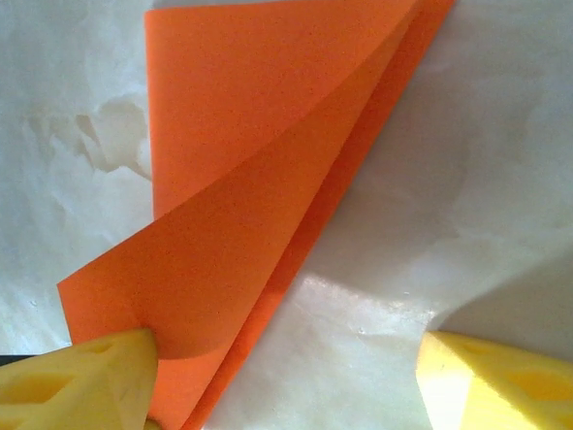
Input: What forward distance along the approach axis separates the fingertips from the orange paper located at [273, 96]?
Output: Approx. 2.7 centimetres.
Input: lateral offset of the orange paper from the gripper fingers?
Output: 0.4 centimetres left or so.
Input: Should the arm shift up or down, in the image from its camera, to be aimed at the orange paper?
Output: Move up in the image.
